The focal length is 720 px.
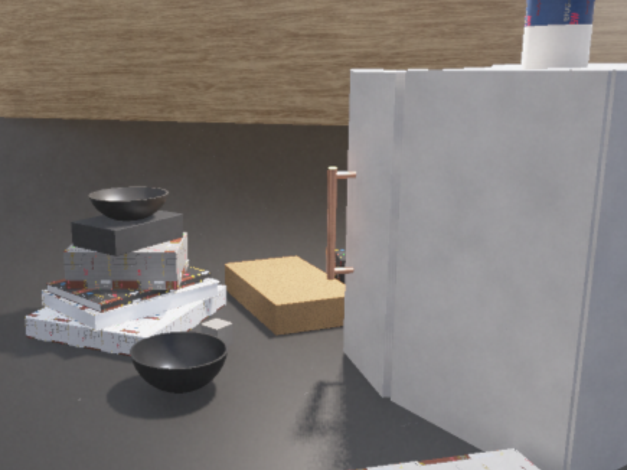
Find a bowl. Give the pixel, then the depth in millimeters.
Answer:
(179, 355), 946 millimeters

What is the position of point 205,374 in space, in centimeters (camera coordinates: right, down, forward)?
(-13.1, 16.8, 85.4)

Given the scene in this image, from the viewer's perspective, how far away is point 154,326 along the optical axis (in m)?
1.008

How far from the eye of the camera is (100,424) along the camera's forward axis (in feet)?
2.602

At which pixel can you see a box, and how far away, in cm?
(287, 294), 111.4 cm

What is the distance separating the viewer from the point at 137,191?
1.138m

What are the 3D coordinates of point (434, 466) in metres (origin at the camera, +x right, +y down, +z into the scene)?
(0.111, 0.219, 0.697)

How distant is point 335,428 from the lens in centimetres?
80.9

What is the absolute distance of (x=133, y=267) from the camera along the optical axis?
1044 mm

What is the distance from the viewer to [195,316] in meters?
1.104

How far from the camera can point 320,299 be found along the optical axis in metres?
1.098

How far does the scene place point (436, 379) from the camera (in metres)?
0.818
